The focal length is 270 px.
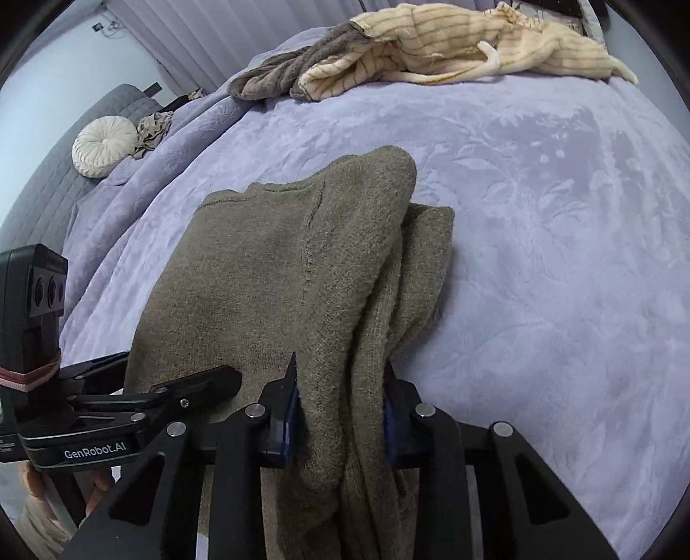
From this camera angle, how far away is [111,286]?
0.365 meters

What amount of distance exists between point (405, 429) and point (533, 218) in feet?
0.524

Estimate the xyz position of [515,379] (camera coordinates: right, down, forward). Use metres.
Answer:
(0.094, 0.045, 0.111)

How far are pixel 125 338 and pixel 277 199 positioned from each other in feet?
0.958

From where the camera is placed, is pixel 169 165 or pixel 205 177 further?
pixel 169 165

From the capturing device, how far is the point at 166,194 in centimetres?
39.6

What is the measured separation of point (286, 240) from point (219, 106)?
520 millimetres

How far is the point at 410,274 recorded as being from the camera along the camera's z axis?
115 mm

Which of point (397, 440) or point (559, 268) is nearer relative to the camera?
point (397, 440)

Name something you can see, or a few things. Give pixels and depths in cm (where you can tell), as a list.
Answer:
- folded layers (413, 276): 11.4 cm
- round white cushion (106, 147)

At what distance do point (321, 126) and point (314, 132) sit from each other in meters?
0.010

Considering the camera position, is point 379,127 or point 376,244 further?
point 379,127

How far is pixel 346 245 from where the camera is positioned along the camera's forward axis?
10.9 centimetres

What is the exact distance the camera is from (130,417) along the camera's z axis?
0.076m

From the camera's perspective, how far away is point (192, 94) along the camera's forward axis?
4.230 ft

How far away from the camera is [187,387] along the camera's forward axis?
4.53 inches

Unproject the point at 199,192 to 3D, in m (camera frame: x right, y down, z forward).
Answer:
(-0.197, -0.145, 0.322)

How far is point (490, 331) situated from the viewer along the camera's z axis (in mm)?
127
